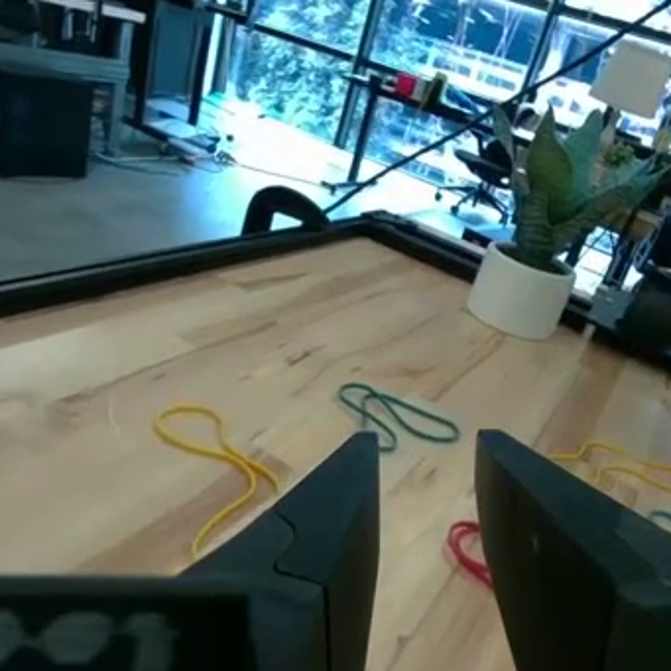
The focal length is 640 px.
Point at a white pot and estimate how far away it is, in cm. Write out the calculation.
Position in the image: (528, 292)
Edges: (477, 275), (562, 312)
Apparent size = √((562 - 477)² + (312 - 275)²) = 93 px
True size ≈ 9.7 cm
Distance = focal length × true size / apparent size = 640 × 9.7 / 93 = 66.8 cm
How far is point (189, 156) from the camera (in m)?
4.172
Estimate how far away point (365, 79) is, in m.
3.932
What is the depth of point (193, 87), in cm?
427.3
